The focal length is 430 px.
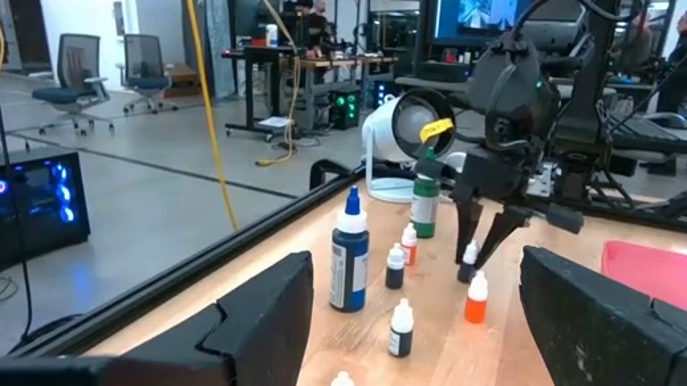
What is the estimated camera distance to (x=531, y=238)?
566 millimetres

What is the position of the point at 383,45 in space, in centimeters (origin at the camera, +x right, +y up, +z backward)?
(42.8, 154.3, -444.7)

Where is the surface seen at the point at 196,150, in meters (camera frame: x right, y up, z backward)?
(-1.154, 0.338, -3.479)

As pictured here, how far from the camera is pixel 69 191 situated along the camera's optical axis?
6.478 ft

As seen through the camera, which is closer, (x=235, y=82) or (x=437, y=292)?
(x=437, y=292)

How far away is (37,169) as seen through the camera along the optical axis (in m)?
1.866

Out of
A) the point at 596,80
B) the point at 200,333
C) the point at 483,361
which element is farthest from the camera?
the point at 596,80

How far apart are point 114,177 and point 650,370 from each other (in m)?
3.193

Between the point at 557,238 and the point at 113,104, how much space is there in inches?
192.30

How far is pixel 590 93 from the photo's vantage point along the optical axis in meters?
0.584

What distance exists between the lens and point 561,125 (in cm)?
62.3

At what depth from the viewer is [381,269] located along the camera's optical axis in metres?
0.478

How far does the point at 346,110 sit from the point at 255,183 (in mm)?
1477

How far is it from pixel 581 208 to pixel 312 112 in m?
3.088

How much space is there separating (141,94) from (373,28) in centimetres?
242.5

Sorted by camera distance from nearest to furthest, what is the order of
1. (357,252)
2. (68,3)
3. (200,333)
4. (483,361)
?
1. (200,333)
2. (483,361)
3. (357,252)
4. (68,3)

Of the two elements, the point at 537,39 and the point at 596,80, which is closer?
the point at 537,39

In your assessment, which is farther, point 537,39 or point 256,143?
point 256,143

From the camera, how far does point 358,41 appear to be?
4.314 m

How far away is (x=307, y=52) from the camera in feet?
11.600

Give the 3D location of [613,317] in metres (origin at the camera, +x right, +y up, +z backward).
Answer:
(0.044, -0.020, -0.067)

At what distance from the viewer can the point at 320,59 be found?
3550 millimetres

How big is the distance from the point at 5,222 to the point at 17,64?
3.887 metres
